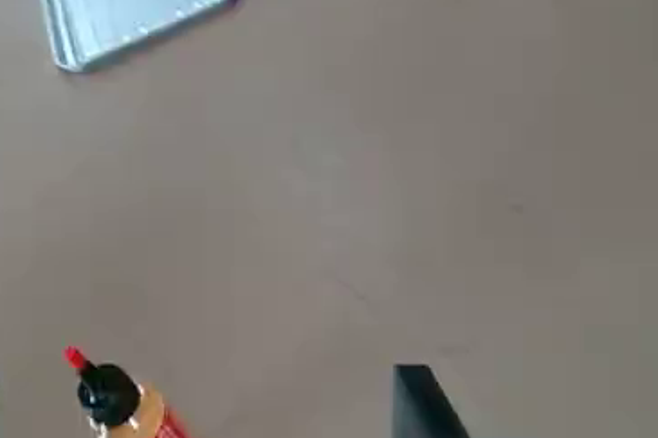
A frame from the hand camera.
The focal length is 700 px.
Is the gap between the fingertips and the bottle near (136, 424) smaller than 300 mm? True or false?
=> true
